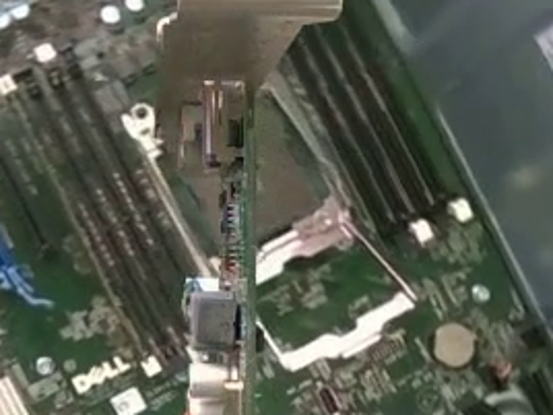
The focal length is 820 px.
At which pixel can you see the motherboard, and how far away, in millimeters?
[69,345], 357 millimeters

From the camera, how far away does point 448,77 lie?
0.372 metres

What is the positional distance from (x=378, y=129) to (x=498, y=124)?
60mm

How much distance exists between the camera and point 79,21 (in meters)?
0.380

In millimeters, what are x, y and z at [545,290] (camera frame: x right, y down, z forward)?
(118, 38, 376)

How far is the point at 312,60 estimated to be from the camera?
393 mm

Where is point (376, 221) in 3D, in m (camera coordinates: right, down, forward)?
(0.045, 0.007, 0.386)

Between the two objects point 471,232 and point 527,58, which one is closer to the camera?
point 527,58

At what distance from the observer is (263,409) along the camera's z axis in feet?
1.211

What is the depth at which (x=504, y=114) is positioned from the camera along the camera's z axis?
0.343 meters

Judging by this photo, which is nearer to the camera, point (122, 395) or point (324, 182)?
point (122, 395)

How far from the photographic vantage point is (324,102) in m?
0.391

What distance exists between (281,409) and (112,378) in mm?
79

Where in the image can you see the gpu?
(250, 15)

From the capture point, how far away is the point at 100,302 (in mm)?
362

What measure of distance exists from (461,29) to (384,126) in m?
0.062

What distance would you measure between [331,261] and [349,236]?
14mm

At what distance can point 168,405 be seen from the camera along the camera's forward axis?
36.1cm

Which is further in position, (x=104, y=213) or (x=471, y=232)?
(x=471, y=232)
